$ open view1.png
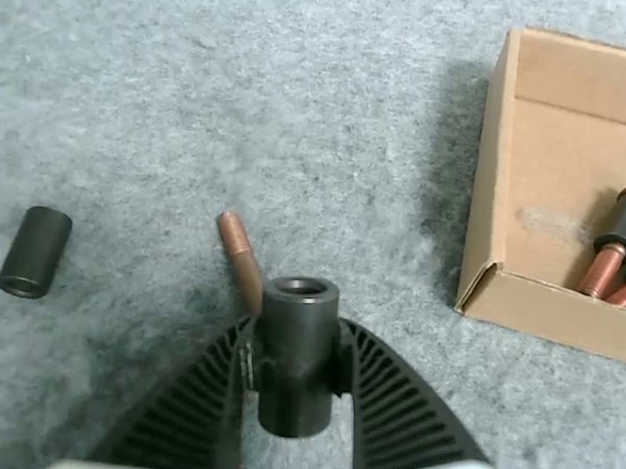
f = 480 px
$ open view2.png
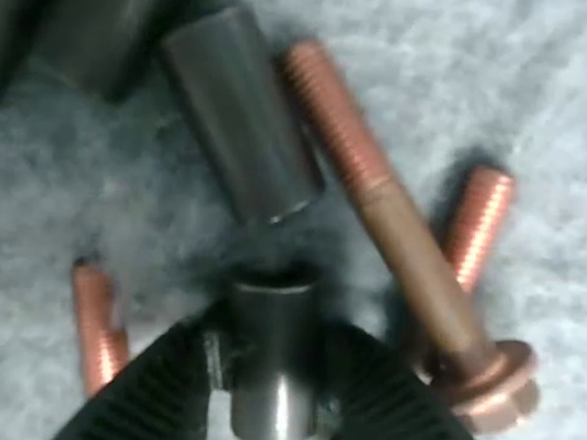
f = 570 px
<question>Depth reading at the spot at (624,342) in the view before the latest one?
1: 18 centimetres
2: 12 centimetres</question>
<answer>1: 18 centimetres</answer>
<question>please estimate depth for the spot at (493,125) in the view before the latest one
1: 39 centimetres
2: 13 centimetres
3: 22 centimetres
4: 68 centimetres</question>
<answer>3: 22 centimetres</answer>
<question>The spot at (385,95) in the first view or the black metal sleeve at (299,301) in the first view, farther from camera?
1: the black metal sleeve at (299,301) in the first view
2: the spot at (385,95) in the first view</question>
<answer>2: the spot at (385,95) in the first view</answer>
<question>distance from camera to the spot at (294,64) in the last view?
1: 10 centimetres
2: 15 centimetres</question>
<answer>1: 10 centimetres</answer>
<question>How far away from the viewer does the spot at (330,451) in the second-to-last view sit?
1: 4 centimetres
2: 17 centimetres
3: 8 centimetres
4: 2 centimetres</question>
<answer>2: 17 centimetres</answer>
